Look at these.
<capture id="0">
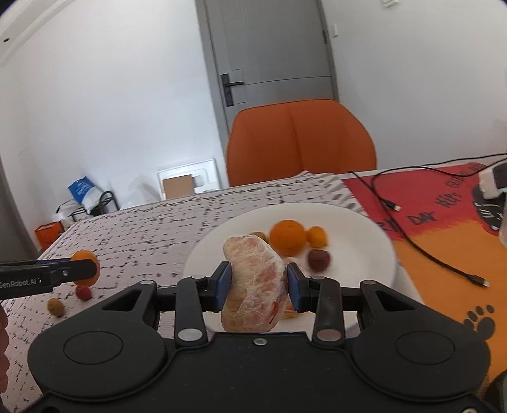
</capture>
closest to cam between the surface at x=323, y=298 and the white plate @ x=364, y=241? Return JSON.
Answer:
{"result": "surface at x=323, y=298"}
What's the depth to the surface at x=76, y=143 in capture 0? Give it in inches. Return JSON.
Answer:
{"result_in": 60}
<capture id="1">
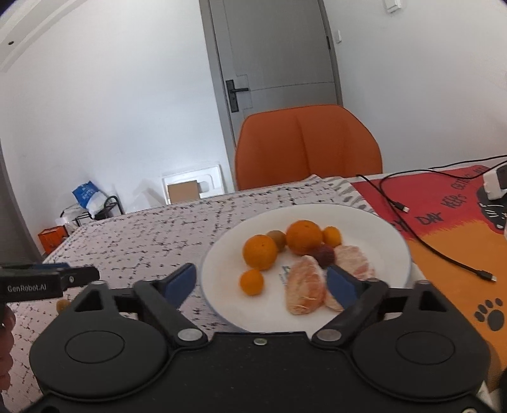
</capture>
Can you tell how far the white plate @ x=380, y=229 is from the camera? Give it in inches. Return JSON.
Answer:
{"result_in": 9}
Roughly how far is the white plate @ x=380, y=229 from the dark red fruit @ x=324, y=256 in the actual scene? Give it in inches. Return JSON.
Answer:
{"result_in": 3}
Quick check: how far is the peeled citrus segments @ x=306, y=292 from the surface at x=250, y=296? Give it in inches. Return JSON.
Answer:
{"result_in": 2}
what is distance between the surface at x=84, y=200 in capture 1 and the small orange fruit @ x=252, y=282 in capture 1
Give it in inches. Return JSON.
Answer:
{"result_in": 76}
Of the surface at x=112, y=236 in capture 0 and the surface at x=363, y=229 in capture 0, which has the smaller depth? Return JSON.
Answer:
{"result": "surface at x=363, y=229 in capture 0"}
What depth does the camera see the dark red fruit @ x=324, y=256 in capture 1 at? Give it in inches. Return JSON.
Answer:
{"result_in": 9}
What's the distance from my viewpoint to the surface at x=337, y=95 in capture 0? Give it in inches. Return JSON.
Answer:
{"result_in": 59}
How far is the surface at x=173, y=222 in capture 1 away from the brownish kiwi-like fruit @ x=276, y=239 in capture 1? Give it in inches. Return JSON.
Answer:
{"result_in": 9}
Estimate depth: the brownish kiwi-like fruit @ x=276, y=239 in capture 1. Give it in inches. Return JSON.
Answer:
{"result_in": 11}
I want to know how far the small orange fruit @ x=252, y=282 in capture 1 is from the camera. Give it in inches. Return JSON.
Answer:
{"result_in": 9}
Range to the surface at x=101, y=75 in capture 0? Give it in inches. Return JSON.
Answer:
{"result_in": 52}
